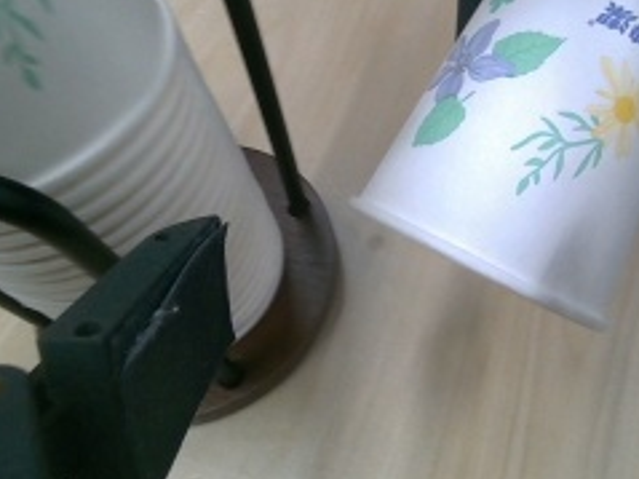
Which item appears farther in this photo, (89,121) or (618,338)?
(618,338)

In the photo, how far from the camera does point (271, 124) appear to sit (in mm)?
173

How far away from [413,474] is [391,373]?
0.032 meters

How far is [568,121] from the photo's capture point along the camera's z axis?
4.39 inches

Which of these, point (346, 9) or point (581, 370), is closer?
point (581, 370)

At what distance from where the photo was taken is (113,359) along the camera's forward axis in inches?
2.59

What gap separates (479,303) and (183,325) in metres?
0.145

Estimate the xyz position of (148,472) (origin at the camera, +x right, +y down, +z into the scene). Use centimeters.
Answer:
(-2.0, 2.7, 7.2)

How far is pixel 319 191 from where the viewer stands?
0.236 m

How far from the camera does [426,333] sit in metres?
0.201

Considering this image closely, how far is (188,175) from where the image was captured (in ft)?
0.450

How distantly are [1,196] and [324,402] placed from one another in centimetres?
12.8

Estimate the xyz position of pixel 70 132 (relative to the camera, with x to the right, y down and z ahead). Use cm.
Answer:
(-4.4, -1.9, 10.8)

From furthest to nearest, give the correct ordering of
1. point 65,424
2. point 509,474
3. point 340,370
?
point 340,370 → point 509,474 → point 65,424

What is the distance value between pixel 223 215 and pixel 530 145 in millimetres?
82

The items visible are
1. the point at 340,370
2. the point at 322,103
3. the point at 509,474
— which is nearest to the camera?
the point at 509,474

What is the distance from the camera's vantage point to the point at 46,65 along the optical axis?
0.323 feet

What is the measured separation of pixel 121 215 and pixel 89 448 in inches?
2.60

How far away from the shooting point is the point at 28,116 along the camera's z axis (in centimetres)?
10.1

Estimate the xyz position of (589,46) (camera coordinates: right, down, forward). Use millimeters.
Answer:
(56, -40, 112)

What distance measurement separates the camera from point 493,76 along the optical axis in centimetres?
11.9

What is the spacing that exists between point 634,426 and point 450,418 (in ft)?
0.192

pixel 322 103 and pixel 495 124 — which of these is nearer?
pixel 495 124
